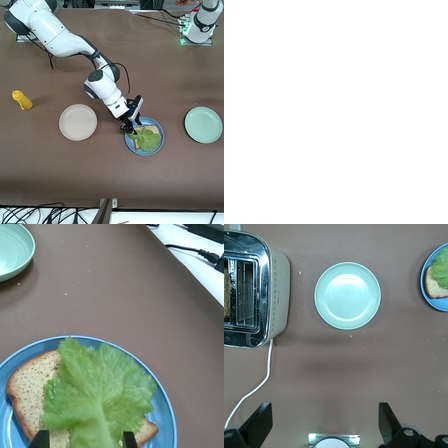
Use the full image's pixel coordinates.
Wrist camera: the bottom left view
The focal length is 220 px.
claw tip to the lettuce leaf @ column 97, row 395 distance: 5 cm
